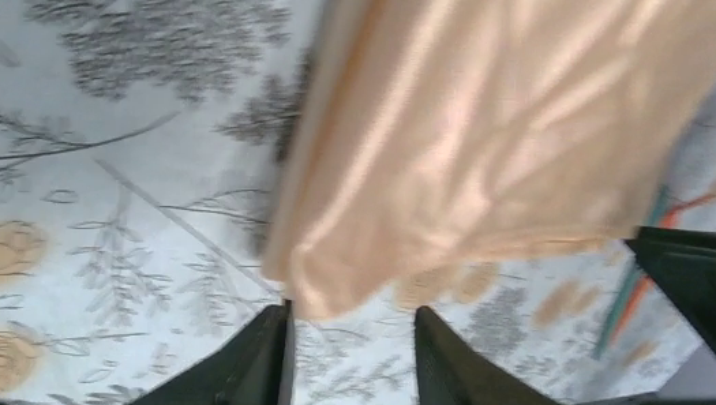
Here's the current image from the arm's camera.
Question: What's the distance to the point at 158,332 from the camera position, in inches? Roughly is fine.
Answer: 8 in

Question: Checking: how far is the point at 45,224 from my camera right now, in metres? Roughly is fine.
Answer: 0.15 m

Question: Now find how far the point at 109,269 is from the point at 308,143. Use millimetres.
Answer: 69 mm

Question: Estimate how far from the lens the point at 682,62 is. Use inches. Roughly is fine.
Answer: 11 in

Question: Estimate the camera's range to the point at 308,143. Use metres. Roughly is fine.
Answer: 0.18 m

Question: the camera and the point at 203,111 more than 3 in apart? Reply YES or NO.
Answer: YES

